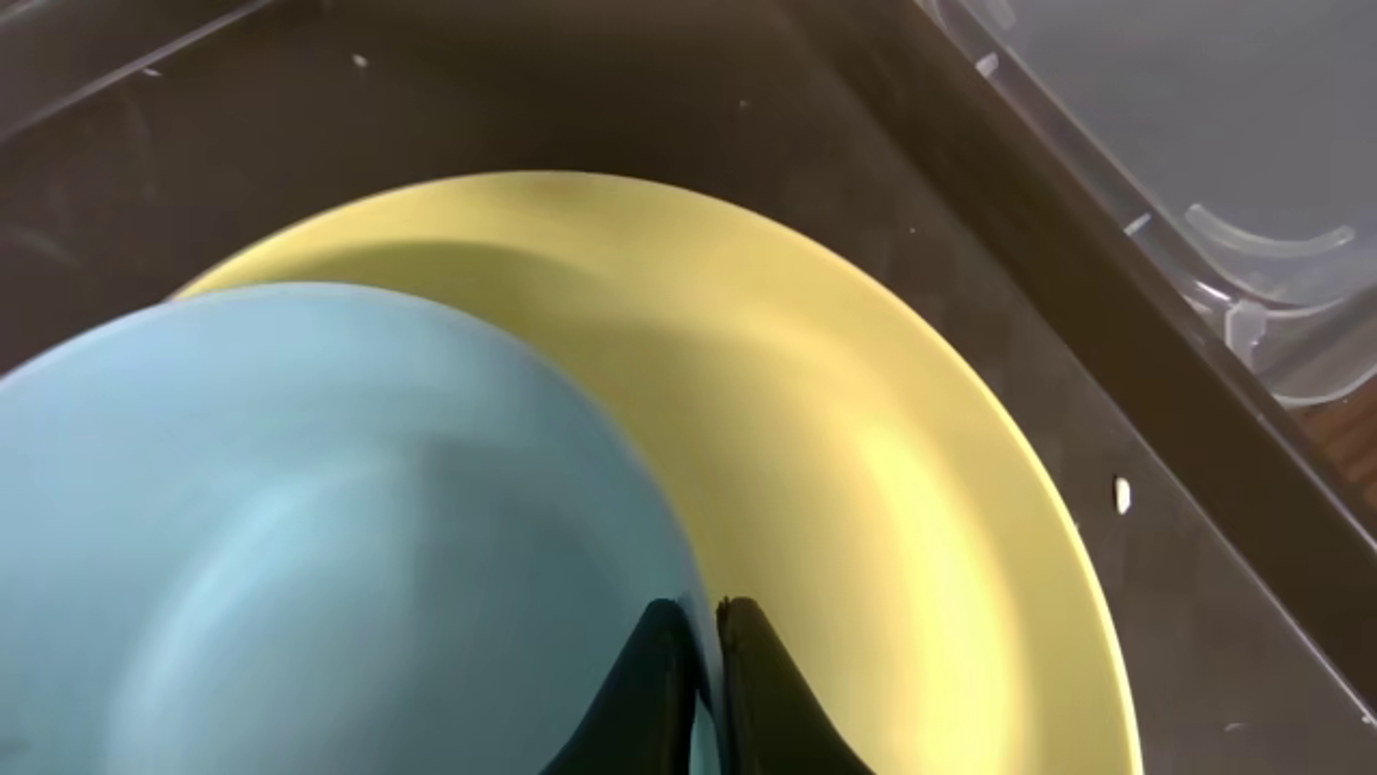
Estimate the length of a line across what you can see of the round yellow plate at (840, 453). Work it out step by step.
Actual size ~ 14.6 cm
Edges: (390, 193), (1128, 699)
Apparent size = sqrt((1128 - 390)**2 + (699 - 193)**2) = 895 px
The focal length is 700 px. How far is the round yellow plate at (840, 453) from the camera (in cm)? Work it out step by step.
Depth = focal length * actual size / apparent size = 700 * 14.6 / 895 = 11.4 cm
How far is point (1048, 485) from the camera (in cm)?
11.1
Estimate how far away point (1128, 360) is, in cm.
13.2
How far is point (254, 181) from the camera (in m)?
0.15
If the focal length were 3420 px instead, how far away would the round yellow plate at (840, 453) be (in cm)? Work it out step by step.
Depth = focal length * actual size / apparent size = 3420 * 14.6 / 895 = 55.8 cm
